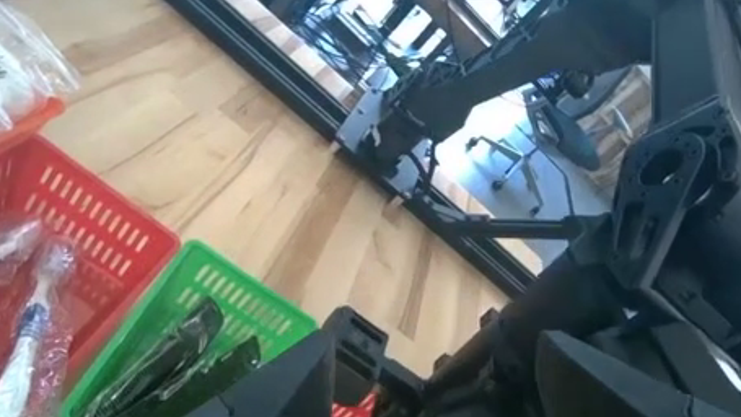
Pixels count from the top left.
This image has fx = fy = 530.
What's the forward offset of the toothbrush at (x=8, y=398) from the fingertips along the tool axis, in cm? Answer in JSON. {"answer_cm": 11.9}
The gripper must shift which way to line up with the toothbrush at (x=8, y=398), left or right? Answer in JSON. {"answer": "left"}
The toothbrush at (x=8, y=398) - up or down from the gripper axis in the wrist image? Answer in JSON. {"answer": "down"}
